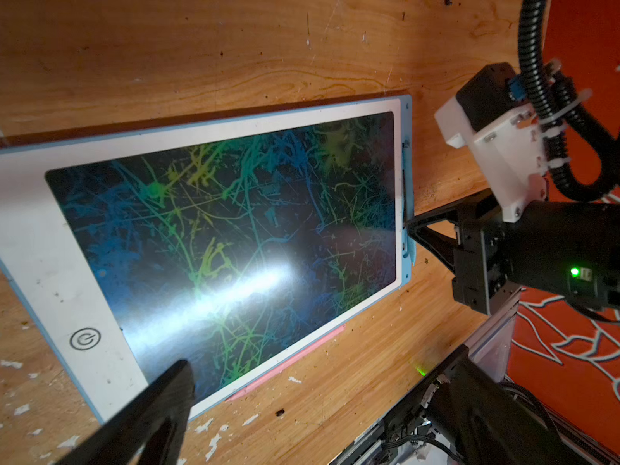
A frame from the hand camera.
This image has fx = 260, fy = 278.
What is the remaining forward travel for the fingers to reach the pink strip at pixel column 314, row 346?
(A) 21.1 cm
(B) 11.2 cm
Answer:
B
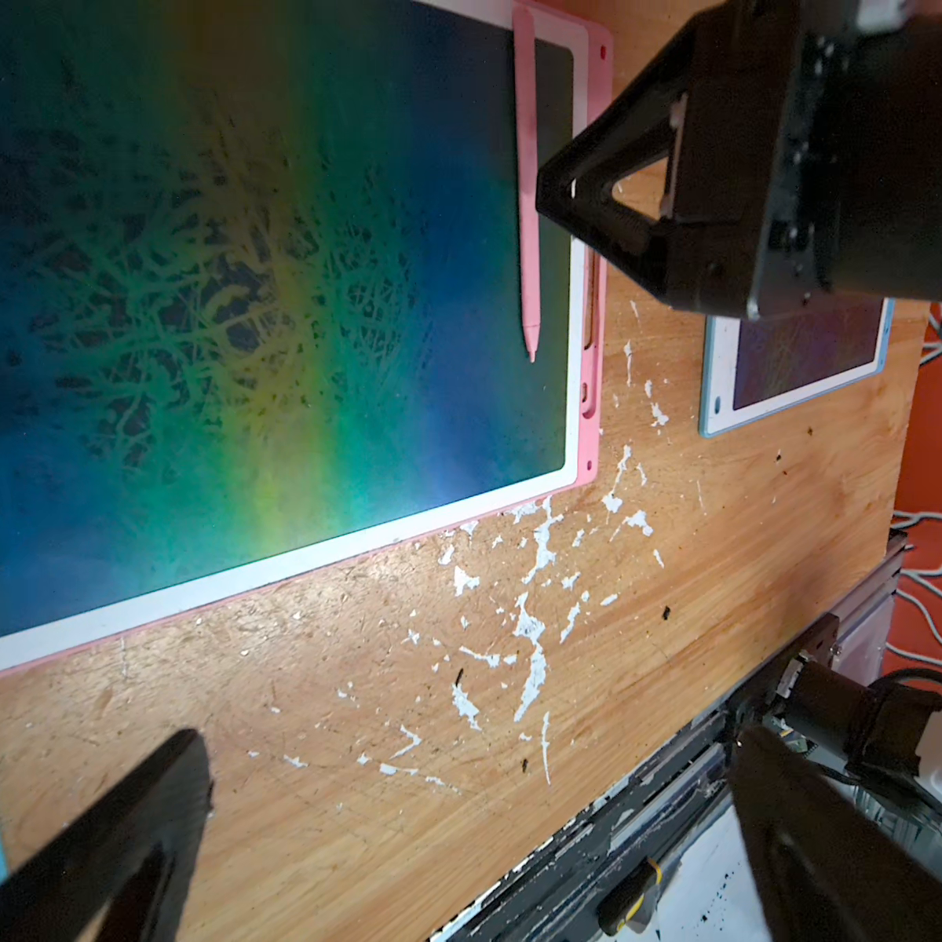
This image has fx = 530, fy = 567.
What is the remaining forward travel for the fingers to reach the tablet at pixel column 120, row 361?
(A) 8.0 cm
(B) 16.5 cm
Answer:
A
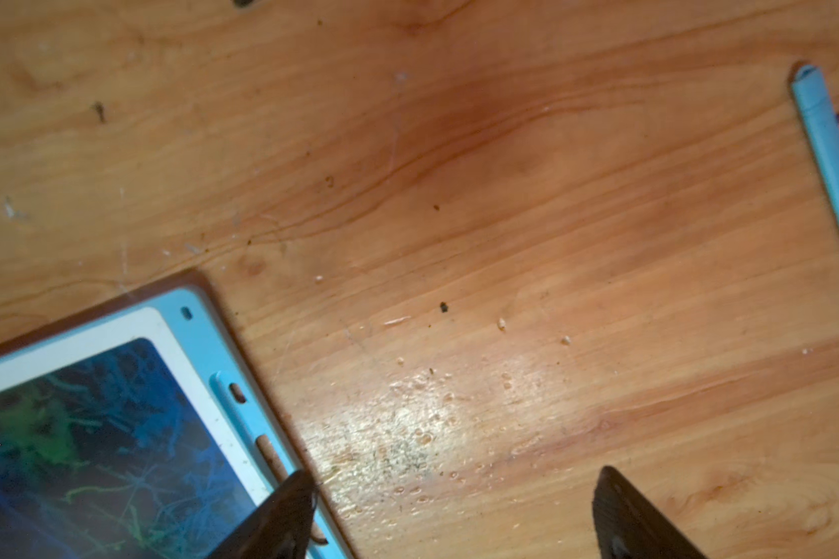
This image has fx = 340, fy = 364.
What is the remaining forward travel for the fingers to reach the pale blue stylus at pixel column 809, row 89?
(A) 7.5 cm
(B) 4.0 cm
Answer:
A
